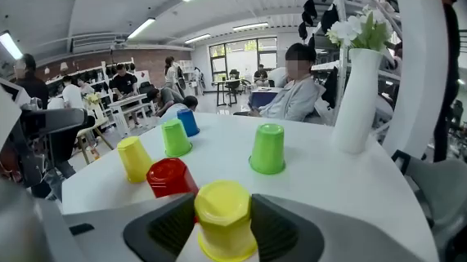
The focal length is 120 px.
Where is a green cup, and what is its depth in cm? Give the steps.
Position in the image: (267, 160)
Edges: (253, 148), (283, 148)
Size in the image = 283 - 253 = 30 px
True size ≈ 5.2 cm
Depth = focal length · true size / size in the image = 120 · 5.2 / 30 = 20.8 cm
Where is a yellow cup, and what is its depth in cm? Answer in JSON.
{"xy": [225, 237], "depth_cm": 8.9}
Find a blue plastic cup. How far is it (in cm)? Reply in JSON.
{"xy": [185, 115], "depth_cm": 35.3}
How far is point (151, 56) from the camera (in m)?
3.96
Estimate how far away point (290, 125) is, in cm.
38.2
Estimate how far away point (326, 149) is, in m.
0.24
